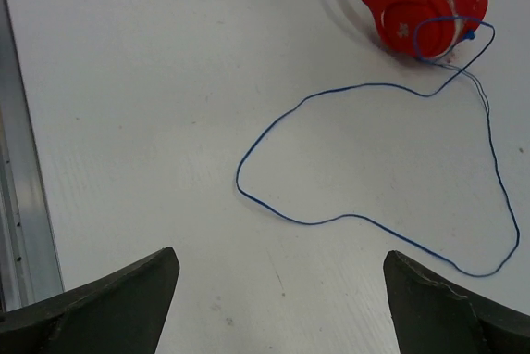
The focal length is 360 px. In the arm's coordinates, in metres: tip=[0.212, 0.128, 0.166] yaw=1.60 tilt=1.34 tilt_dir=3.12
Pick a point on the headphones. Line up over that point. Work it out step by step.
Headphones: pixel (420, 15)
Spot straight below the gripper: (247, 323)
Error right in the image ~ 0.157 m
Error up in the image ~ 0.313 m
Image right, in the arm's axes = (cos(yaw), sin(yaw)) = (cos(1.60), sin(1.60)) = (-0.029, 1.000)
Image up, in the arm's axes = (-sin(yaw), cos(yaw)) = (-1.000, -0.029)
Move = error right * image right + error up * image up = 0.157 * (-0.029, 1.000) + 0.313 * (-1.000, -0.029) = (-0.318, 0.148) m
Goal = tip + move = (0.212, 0.128) + (-0.318, 0.148) = (-0.106, 0.276) m
Distance to move = sqrt((-0.318)**2 + 0.148**2) = 0.351 m
Already lined up (within 0.02 m)? 0.351 >= 0.02, so no
